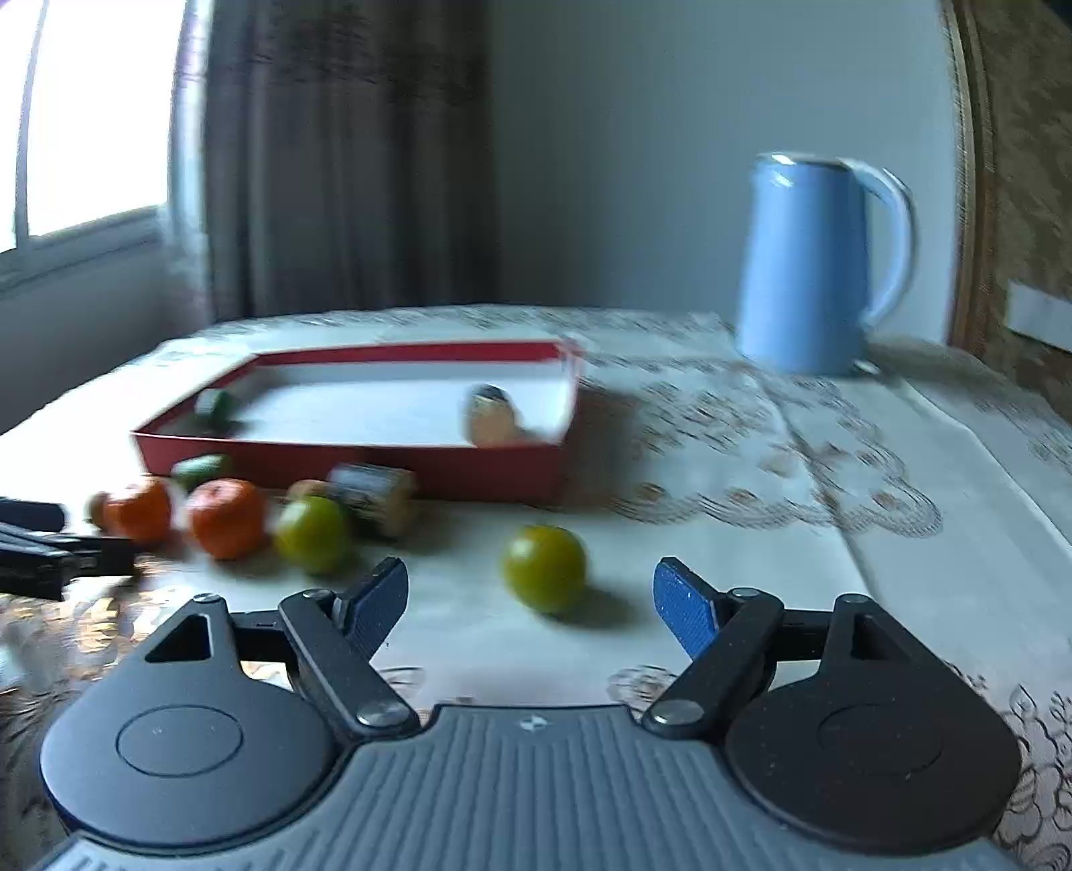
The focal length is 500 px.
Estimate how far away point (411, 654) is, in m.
0.167
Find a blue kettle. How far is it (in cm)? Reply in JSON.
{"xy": [809, 307], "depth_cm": 43.0}
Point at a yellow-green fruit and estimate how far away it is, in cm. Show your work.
Location: (545, 563)
Endpoints: (540, 611), (548, 525)
Apparent span = √((548 − 540)² + (611 − 525)²) = 86 px
True span ≈ 3.3 cm
Depth = focal length × true span ÷ apparent span = 500 × 3.3 ÷ 86 = 19.2 cm
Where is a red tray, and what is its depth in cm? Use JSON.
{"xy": [310, 413], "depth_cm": 37.5}
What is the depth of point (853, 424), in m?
0.338
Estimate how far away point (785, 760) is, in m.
0.044
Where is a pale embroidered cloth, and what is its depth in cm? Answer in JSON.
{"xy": [917, 482], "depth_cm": 26.1}
